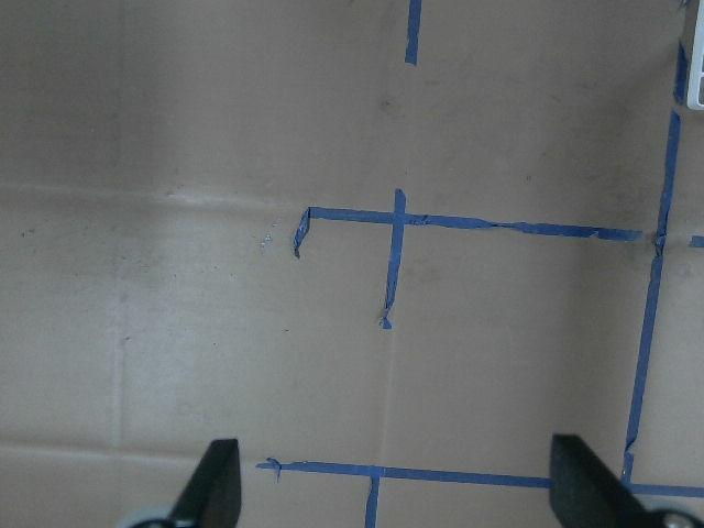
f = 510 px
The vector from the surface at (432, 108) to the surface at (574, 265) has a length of 19.3 cm.
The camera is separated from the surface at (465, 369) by 47.9 cm.
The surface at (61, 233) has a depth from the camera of 46.4 cm.
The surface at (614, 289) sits 47.1 cm from the camera.
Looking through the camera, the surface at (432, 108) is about 45.2 cm away.
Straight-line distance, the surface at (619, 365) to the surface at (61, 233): 53.0 cm.
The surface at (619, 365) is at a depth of 47.9 cm.
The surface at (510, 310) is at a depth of 47.3 cm.
